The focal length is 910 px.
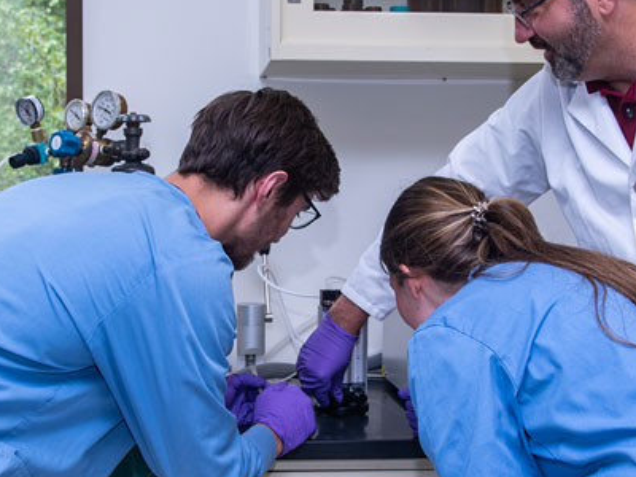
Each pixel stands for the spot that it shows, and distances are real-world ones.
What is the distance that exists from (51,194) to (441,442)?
560 millimetres

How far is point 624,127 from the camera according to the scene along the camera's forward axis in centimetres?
141

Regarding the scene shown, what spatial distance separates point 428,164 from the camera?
2171 mm

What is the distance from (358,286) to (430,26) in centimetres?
53

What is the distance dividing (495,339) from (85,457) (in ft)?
1.68

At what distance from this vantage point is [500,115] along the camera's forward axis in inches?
65.6

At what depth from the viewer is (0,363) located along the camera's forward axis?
0.97 metres

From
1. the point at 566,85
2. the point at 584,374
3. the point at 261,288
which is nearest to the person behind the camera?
the point at 584,374

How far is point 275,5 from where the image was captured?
1761 mm

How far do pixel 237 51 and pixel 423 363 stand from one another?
1197 mm

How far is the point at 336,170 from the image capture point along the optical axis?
1.40 m

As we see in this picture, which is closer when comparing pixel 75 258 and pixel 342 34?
pixel 75 258

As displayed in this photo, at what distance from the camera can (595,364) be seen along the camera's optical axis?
101cm

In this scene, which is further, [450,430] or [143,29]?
[143,29]

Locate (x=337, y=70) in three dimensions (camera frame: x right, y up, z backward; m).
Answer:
(0.04, 0.36, -2.00)

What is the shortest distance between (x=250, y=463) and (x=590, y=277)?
0.53 metres

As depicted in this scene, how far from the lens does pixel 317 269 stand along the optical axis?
2.12 metres

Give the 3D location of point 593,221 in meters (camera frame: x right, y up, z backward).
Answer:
(0.43, 0.03, -1.43)

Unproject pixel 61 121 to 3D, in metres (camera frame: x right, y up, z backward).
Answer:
(-0.59, 0.27, -2.08)

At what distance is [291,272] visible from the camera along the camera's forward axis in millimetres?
2115

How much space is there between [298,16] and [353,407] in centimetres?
76

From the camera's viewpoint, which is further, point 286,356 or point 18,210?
point 286,356

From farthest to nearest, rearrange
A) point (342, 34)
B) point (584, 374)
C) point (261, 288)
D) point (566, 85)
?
point (261, 288) → point (342, 34) → point (566, 85) → point (584, 374)
